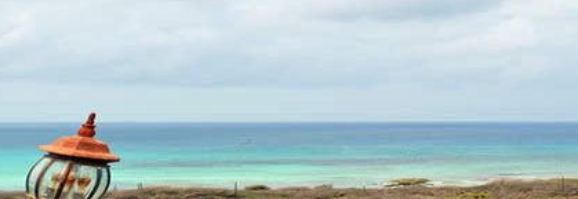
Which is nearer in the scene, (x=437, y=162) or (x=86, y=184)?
(x=86, y=184)

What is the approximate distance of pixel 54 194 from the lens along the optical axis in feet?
11.4

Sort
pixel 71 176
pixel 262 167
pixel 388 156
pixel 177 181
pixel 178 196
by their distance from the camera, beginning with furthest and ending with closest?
1. pixel 388 156
2. pixel 262 167
3. pixel 177 181
4. pixel 178 196
5. pixel 71 176

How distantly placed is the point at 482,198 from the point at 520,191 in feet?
27.6

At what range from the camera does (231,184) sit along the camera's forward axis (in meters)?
47.9

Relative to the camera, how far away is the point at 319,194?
83.9 ft

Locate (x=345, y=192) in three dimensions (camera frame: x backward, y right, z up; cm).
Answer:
(-2484, 147, -243)

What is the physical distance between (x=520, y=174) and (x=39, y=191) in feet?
168

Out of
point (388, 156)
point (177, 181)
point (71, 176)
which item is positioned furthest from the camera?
point (388, 156)

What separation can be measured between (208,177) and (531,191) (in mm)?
37986

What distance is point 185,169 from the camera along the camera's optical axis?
2446 inches

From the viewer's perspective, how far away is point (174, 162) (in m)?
70.7

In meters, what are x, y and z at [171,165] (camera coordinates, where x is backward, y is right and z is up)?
(-67.55, -8.33, -4.66)

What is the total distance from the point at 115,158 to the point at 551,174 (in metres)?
51.1

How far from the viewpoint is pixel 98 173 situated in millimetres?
3490

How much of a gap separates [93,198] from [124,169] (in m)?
58.7

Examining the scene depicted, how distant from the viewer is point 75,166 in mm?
3441

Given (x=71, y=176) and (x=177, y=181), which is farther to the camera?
(x=177, y=181)

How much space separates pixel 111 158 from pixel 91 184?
13cm

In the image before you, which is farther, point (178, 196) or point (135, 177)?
point (135, 177)

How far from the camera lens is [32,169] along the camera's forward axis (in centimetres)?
350

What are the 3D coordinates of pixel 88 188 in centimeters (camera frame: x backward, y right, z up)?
(-353, -74, -33)

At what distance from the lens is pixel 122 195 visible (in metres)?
24.8
